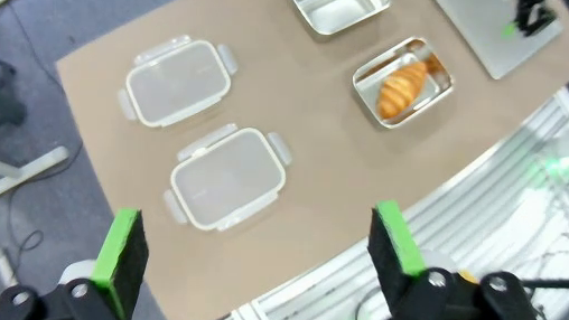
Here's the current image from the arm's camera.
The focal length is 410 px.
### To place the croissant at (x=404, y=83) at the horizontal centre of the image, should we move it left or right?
left

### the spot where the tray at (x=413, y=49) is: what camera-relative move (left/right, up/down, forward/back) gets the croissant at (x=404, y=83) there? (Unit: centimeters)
4.2 right, 7.2 up, 5.5 forward

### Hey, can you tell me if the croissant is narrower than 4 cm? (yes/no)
No

